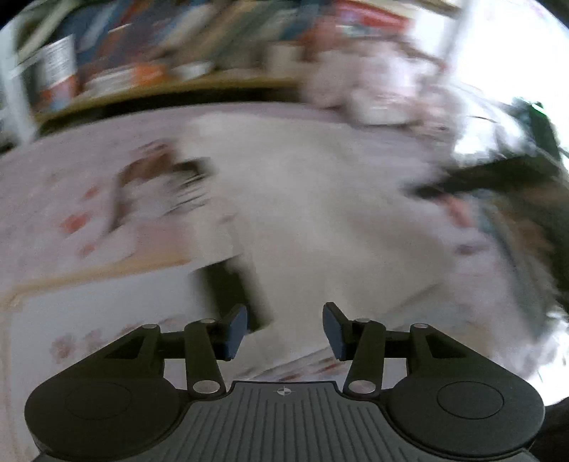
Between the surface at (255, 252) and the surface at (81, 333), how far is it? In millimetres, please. 182 millimetres
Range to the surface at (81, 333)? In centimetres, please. 17.1 centimetres
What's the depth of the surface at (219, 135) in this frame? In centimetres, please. 34.7 centimetres
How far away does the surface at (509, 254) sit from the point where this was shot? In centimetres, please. 31.7 centimetres
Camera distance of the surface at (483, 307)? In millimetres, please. 250 millimetres
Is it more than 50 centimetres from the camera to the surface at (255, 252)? no
